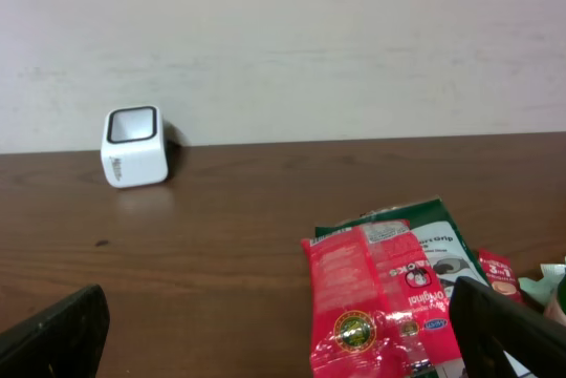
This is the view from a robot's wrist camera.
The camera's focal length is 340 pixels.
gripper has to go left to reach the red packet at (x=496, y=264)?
No.
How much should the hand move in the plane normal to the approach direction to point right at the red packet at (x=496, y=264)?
8.3 inches right; 5.0 inches down.
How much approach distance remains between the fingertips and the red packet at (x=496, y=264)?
About 7.5 inches.
